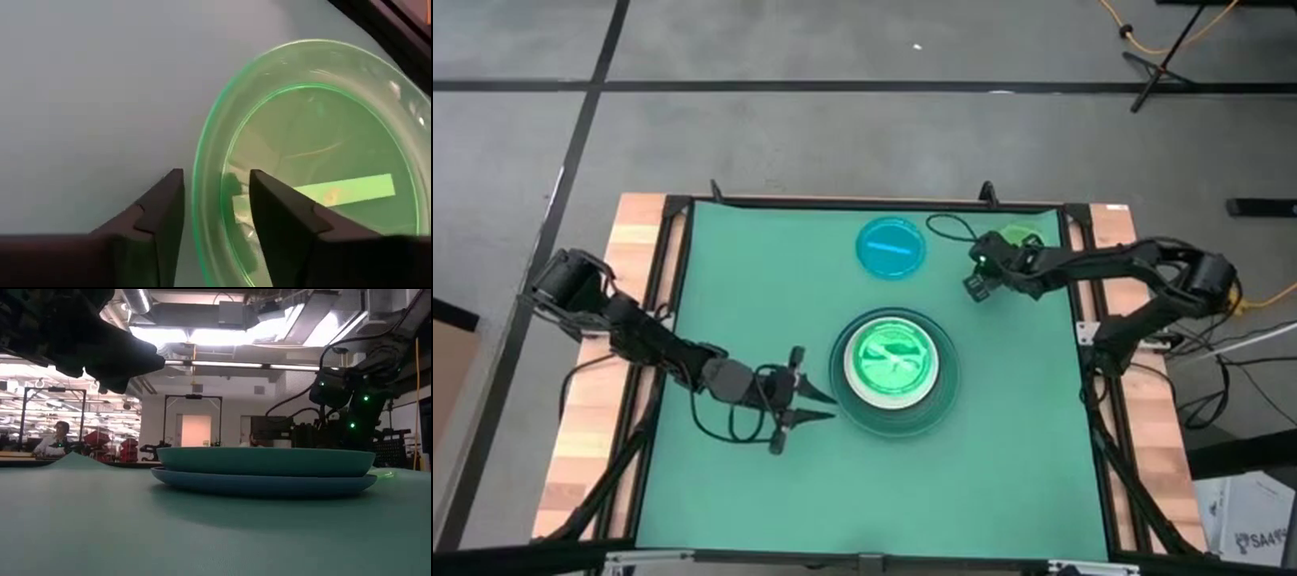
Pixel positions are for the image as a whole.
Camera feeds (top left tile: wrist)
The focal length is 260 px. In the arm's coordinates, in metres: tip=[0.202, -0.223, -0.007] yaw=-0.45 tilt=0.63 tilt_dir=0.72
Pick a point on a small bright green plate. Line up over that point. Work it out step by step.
Small bright green plate: pixel (316, 158)
Where the gripper would land: (209, 189)
Error right in the picture: about 0.061 m
Error up in the picture: about 0.016 m
Picture right, in the arm's axes = (cos(yaw), sin(yaw)) = (cos(-0.45), sin(-0.45)) = (0.900, -0.435)
Picture up, in the arm's axes = (-sin(yaw), cos(yaw)) = (0.435, 0.900)
Move = error right * picture right + error up * picture up = 0.061 * (0.900, -0.435) + 0.016 * (0.435, 0.900) = (0.062, -0.012) m
New position = tip + move = (0.202, -0.223) + (0.062, -0.012) = (0.264, -0.235) m
Distance to move = sqrt(0.062^2 + (-0.012)^2) = 0.063 m
Lined up to begin with (within 0.02 m)? 0.063 >= 0.02, so no
